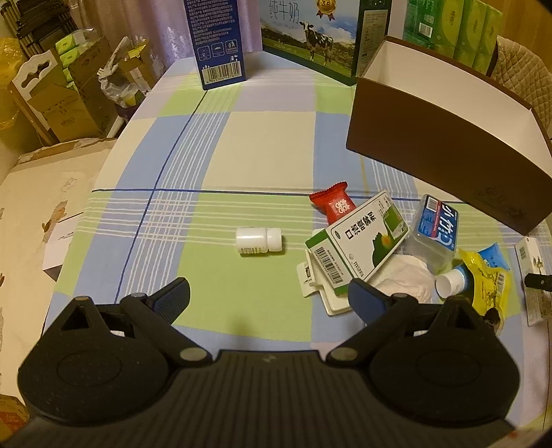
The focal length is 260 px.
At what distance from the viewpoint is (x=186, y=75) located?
0.472 m

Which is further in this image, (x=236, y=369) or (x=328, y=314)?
(x=328, y=314)

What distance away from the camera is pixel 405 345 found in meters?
0.058

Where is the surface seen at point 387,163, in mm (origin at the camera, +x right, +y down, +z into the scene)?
(158, -74, 315)

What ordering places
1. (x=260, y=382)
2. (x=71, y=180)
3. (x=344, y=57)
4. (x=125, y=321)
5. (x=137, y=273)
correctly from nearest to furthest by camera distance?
1. (x=260, y=382)
2. (x=125, y=321)
3. (x=137, y=273)
4. (x=344, y=57)
5. (x=71, y=180)

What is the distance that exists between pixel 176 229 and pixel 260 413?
259 millimetres

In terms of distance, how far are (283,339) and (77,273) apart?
10.18 inches

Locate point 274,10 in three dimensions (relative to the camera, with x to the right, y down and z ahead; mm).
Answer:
(10, -436, 408)

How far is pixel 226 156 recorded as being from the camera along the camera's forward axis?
33.3 cm

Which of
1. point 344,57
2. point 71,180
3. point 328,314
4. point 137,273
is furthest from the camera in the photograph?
point 71,180

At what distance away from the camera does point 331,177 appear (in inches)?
12.12

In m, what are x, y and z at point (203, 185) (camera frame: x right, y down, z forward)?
(-0.083, -0.042, 0.309)

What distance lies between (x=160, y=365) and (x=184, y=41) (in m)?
1.178

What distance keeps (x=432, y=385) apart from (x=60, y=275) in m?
0.378

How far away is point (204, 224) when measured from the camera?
0.918ft

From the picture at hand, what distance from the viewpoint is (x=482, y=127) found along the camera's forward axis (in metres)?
0.354

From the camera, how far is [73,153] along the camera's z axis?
0.872 meters

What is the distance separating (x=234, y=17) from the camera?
34.3 cm

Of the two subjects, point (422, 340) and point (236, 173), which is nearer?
point (422, 340)

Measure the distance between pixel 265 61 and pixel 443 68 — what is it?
1.211ft

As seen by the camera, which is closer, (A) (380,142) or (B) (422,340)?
(B) (422,340)

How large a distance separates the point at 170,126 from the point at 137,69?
775 mm

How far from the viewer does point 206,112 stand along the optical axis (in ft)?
1.278
